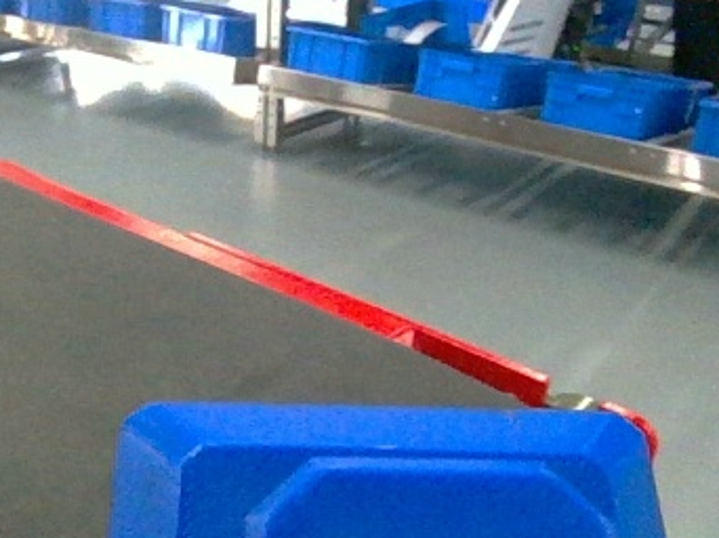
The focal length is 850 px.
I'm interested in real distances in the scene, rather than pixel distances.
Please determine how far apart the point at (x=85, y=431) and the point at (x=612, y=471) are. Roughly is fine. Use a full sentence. The estimated distance from the point at (x=612, y=471) to the point at (x=85, y=431) is 17 inches.
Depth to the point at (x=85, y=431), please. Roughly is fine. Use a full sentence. The point at (x=85, y=431) sits 18 inches from the camera.
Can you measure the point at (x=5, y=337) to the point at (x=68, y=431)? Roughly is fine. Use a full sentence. The 3D distance between the point at (x=5, y=337) and the point at (x=68, y=431) comes to 5 inches.
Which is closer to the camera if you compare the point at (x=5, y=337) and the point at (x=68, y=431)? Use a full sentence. When the point at (x=5, y=337) and the point at (x=68, y=431) are compared by distance to the camera, the closer is the point at (x=68, y=431).
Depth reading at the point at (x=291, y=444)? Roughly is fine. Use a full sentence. The photo places the point at (x=291, y=444) at a depth of 3 inches.
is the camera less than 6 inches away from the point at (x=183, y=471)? yes
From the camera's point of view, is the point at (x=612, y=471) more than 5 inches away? no
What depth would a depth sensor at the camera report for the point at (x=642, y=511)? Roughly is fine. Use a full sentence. Looking through the camera, the point at (x=642, y=511) is about 3 inches away.
